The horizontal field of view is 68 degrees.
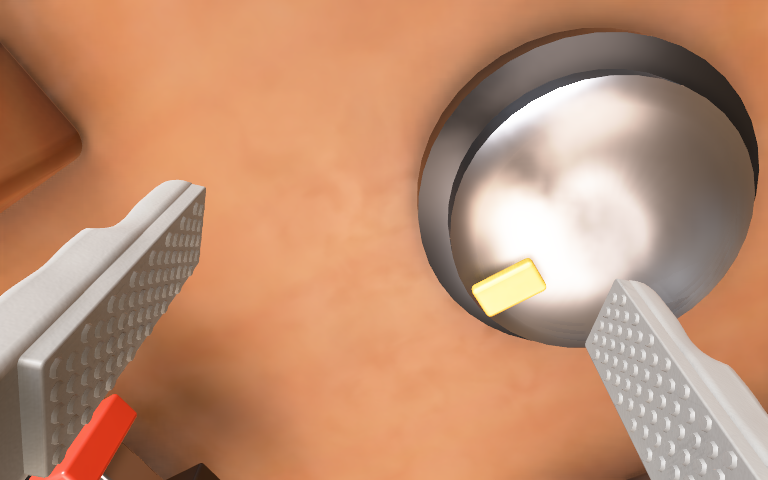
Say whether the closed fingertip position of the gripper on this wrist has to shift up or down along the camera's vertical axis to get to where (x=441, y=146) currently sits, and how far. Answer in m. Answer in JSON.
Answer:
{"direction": "up", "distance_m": 0.048}

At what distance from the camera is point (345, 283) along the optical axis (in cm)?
29.7

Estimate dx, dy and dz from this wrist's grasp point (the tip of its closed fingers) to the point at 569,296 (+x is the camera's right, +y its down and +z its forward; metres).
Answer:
(0.074, 0.016, 0.096)

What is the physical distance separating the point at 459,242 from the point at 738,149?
11.3 cm

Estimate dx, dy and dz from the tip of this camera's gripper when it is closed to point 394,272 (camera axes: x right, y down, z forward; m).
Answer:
(0.000, 0.009, 0.147)

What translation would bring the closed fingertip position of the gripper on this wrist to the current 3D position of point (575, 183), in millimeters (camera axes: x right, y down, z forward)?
(69, -30, 73)

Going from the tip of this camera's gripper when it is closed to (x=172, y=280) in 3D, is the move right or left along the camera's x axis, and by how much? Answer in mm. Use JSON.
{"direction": "left", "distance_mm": 53}

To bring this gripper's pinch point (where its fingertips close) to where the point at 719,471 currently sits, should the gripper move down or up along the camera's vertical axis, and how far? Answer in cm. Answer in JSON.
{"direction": "down", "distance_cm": 3.1}

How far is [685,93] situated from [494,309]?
11.0 cm

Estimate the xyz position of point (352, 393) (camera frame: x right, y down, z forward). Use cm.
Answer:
(-1.8, 8.9, 32.9)

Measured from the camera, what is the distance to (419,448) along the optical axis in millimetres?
346

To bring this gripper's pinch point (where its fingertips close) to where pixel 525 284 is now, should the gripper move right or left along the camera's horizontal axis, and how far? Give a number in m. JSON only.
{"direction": "right", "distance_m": 0.053}

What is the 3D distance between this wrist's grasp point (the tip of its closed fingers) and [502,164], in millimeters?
91

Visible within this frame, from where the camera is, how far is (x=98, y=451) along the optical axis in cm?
24.2

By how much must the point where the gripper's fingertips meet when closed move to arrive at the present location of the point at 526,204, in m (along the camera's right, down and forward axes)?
(0.051, -0.022, 0.078)

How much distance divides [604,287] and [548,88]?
86 millimetres

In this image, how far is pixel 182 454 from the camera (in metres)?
0.354

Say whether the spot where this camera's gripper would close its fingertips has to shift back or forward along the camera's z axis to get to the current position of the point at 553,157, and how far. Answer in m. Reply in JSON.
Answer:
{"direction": "forward", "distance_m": 0.070}

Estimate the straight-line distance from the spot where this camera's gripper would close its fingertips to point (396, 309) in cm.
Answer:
16.0

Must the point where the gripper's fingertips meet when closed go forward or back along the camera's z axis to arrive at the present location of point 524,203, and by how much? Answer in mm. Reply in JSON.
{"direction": "forward", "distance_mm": 78}
